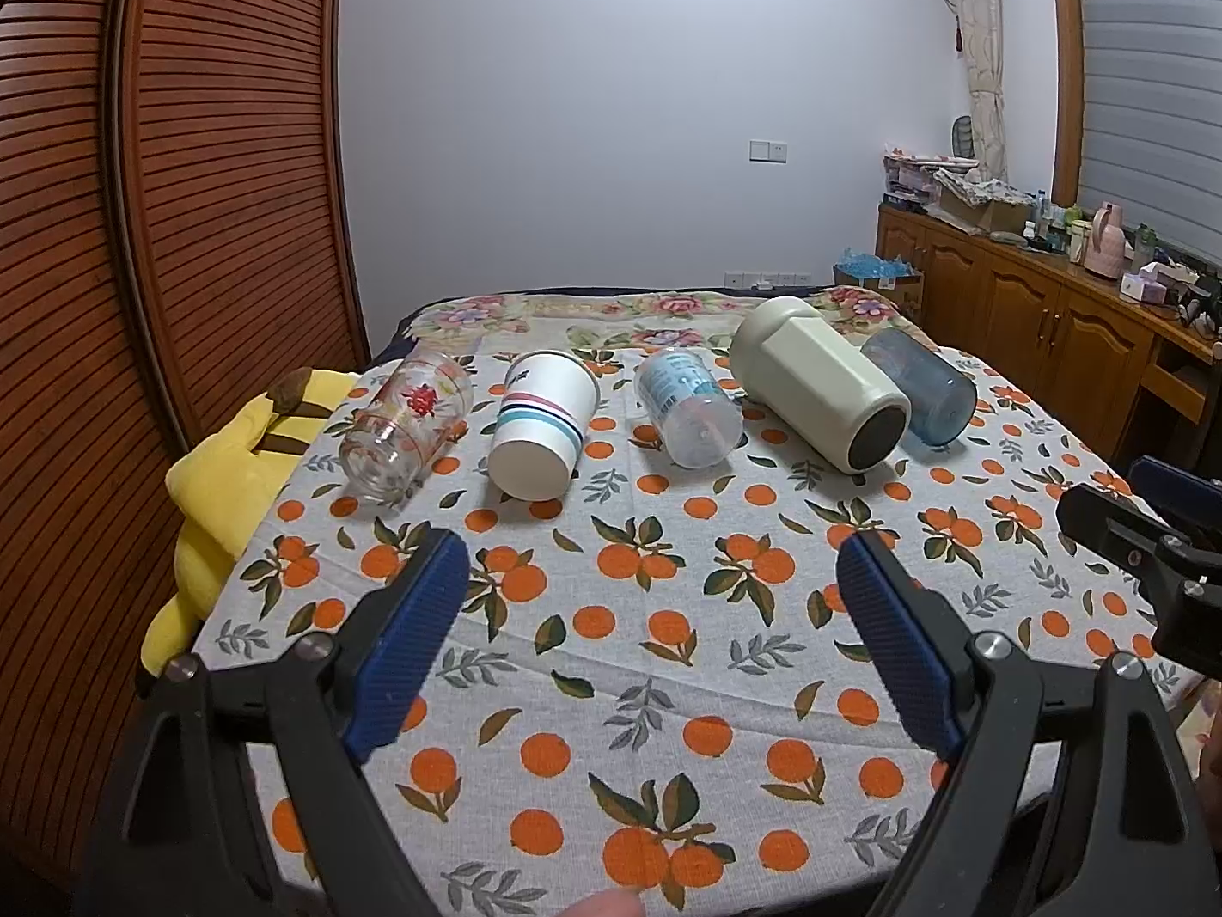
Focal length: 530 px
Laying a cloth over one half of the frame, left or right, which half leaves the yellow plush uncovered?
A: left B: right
B
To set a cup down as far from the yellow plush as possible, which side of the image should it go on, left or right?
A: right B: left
A
